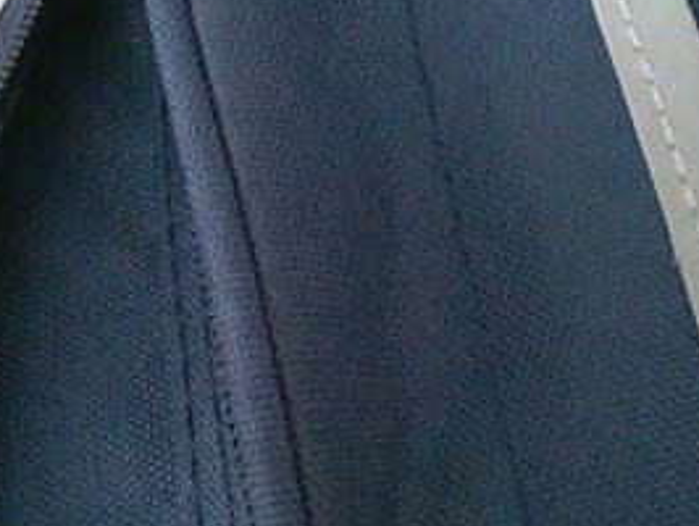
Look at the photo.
Input: Distance of the surface at (660,148) from the lens, in inches? Roughly is fine. Digits only.
Output: 5
Input: Tell me how far into the scene the surface at (172,356) sits, measured from the camera. In inches, please. Roughly is fine. Digits only.
Output: 5
Input: What's the depth of the surface at (3,277) in this frame, in inches? Roughly is fine. Digits only.
Output: 5
Input: How far back from the lens is the surface at (626,266), in inches? Roughly is fine. Digits only.
Output: 5
Input: What distance is the surface at (495,56) from the camera at, in inches? Roughly is fine. Digits only.
Output: 5
Input: Need depth of the surface at (618,514) from the camera. In inches, please. Roughly is fine. Digits only.
Output: 5
Input: distance camera the surface at (490,253)
In inches, please. Roughly is fine. Digits only.
Output: 5
